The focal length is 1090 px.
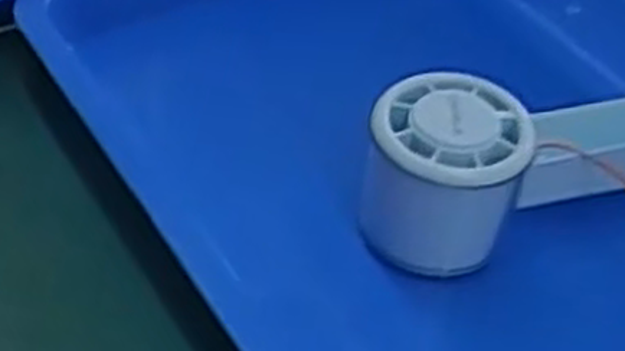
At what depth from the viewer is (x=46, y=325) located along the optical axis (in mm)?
396

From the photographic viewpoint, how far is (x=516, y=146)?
406 mm

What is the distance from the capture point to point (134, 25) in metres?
0.547

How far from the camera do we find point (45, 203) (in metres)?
0.436

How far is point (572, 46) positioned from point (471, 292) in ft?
0.571

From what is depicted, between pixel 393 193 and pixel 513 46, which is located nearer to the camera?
pixel 393 193

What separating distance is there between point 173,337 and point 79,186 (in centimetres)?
8.9

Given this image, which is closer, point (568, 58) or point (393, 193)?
point (393, 193)

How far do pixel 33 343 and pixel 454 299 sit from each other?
164 mm

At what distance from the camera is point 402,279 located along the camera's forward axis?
0.443 metres

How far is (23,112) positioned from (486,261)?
0.205 meters

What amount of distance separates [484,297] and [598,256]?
46 millimetres

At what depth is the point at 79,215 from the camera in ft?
1.394

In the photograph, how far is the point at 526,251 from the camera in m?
0.444

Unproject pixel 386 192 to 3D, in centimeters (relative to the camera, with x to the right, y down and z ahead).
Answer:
(2.8, 0.6, 41.9)

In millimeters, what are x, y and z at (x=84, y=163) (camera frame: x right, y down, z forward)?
(-92, -5, 435)

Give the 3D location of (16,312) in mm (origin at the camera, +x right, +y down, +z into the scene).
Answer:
(-112, 52, 405)

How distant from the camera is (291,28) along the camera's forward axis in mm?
565

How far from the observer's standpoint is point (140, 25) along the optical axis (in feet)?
1.799
